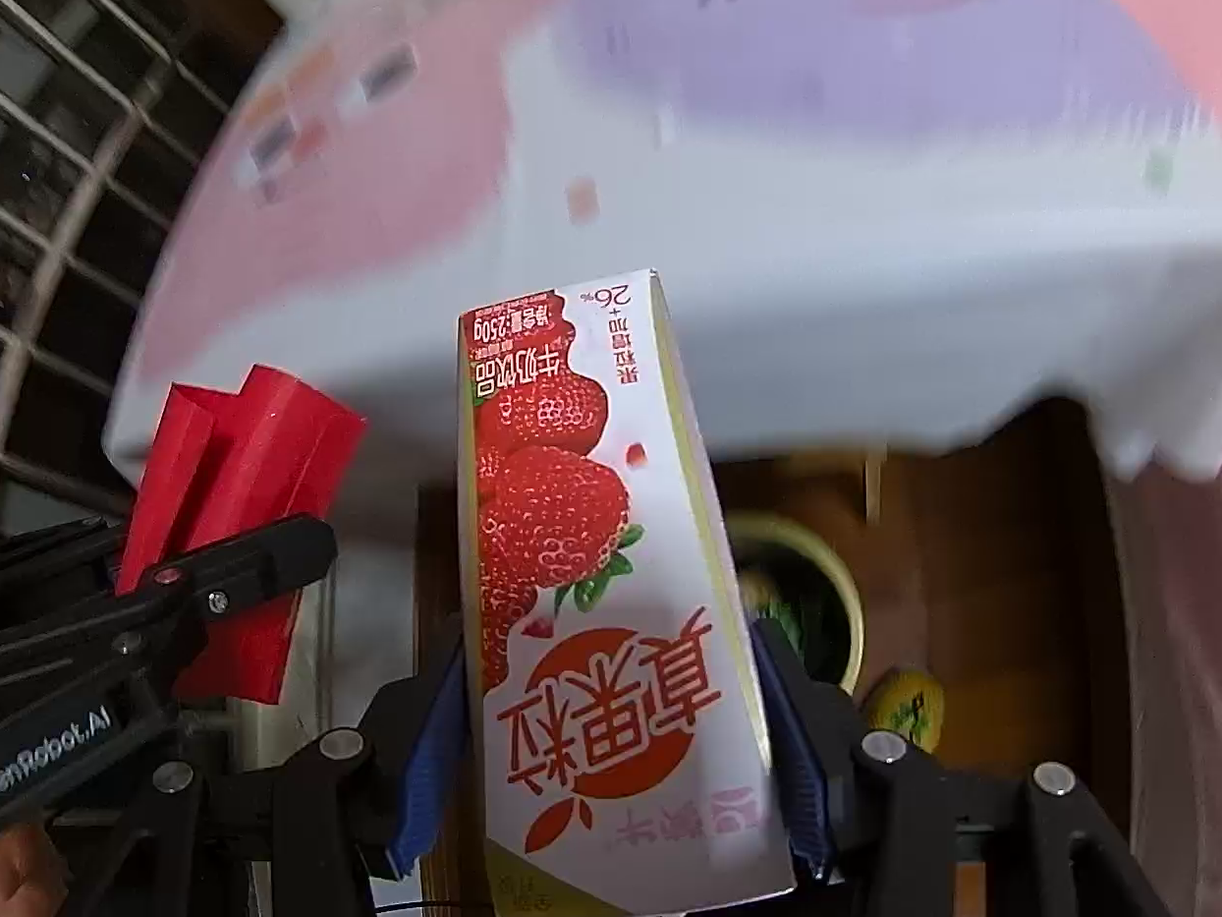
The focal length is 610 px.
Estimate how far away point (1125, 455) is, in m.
0.258
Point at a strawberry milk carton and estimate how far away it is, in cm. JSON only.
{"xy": [613, 683], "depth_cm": 9.7}
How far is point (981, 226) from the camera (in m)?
0.150
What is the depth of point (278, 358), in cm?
23.3
